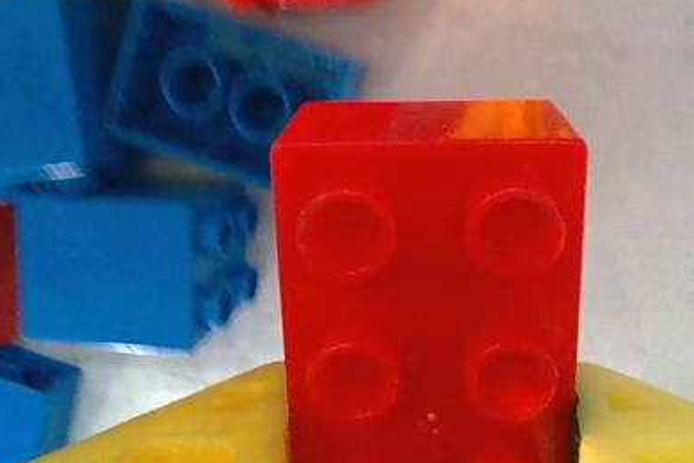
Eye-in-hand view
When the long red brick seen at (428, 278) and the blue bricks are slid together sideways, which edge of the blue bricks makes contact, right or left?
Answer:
Right
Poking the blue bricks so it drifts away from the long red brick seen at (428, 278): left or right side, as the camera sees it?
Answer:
Right
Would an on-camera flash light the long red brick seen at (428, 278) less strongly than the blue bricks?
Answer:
No
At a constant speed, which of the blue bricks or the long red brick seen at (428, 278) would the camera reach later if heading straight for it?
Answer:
The blue bricks
